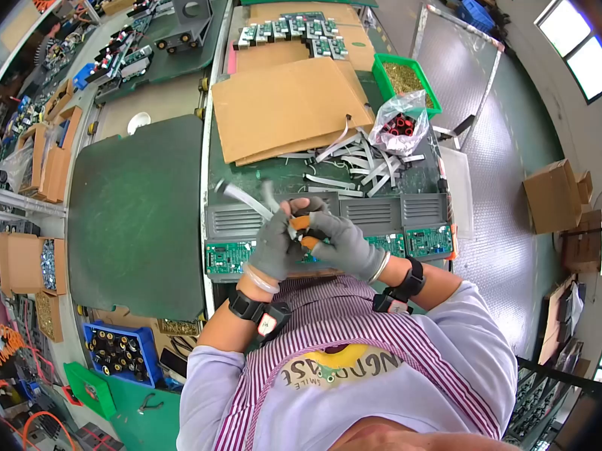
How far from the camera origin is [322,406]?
0.18 metres

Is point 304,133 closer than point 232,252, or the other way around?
point 232,252

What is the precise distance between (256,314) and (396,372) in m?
0.21

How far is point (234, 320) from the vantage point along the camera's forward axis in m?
0.32

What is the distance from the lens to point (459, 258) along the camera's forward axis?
4.574ft

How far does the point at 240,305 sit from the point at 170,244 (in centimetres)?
34.7

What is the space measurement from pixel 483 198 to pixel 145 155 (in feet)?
7.34

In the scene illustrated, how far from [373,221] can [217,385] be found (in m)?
0.46

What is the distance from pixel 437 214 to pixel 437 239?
0.246ft

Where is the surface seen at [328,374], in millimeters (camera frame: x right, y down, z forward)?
(34, 176, 230)

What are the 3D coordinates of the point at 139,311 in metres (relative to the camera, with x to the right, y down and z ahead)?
(-0.469, 0.254, 0.518)

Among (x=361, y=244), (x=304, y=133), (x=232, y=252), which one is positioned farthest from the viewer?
(x=304, y=133)

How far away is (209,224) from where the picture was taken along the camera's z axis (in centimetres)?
50.6

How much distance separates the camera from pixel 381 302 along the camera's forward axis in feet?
1.07

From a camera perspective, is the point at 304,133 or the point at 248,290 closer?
the point at 248,290

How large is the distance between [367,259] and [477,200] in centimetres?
181.2

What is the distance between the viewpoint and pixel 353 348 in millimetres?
248

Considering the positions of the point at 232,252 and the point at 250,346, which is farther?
the point at 232,252

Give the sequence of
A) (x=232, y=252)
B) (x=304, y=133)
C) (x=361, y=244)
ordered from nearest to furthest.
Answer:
(x=361, y=244), (x=232, y=252), (x=304, y=133)

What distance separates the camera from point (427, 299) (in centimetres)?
31.7

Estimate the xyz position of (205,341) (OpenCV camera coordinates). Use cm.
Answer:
(-15.0, 18.5, 31.2)

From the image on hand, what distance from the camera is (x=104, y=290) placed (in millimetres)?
516

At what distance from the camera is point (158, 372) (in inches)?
20.68
